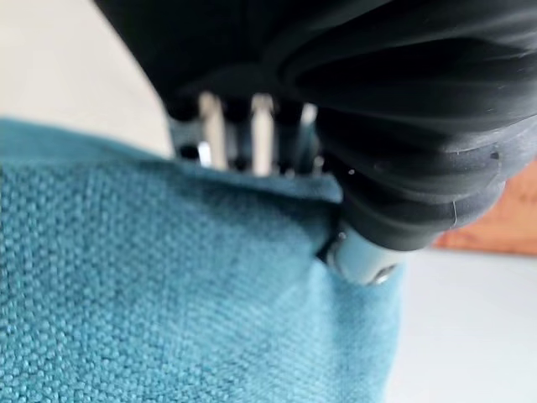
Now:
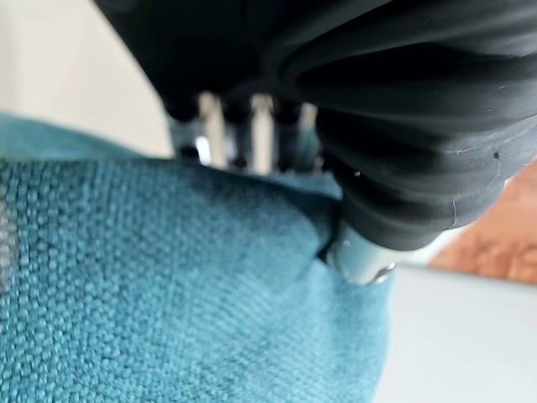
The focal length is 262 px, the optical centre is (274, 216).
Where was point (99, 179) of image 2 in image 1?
[90, 190]
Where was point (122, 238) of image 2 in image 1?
[115, 245]
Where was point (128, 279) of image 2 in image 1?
[123, 284]
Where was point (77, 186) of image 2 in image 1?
[71, 197]
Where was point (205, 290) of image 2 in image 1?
[199, 294]
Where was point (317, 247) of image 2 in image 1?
[314, 249]
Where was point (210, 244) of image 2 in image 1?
[200, 250]
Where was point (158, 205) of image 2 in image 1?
[148, 213]
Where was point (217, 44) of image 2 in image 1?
on the gripper
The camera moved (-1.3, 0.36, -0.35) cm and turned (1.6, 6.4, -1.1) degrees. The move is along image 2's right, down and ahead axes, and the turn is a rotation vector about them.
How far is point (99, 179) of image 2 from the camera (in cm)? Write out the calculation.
In image 1: (90, 190)
Lens distortion: small
Without the rotation = (90, 190) rotated by (-1.6, -6.4, 1.1) degrees = (44, 191)
Parallax in x = 44 - 99 = -55 px
Pixels from centre = 44 - 274 = -230 px
Depth = (focal length × move right - pixels from centre × move ahead) / parallax = (262 × (-1.3) - (-230) × (-0.35)) / (-55) = (-340.6 - 80.5) / (-55) = -421.1 / (-55) = 7.7 cm
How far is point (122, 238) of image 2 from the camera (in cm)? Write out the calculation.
In image 1: (115, 245)
Lens distortion: small
Without the rotation = (115, 245) rotated by (-1.6, -6.4, 1.1) degrees = (71, 251)
Parallax in x = 71 - 122 = -51 px
Pixels from centre = 71 - 274 = -203 px
Depth = (focal length × move right - pixels from centre × move ahead) / parallax = (262 × (-1.3) - (-203) × (-0.35)) / (-51) = (-340.6 - 71.05) / (-51) = -411.65 / (-51) = 8.1 cm
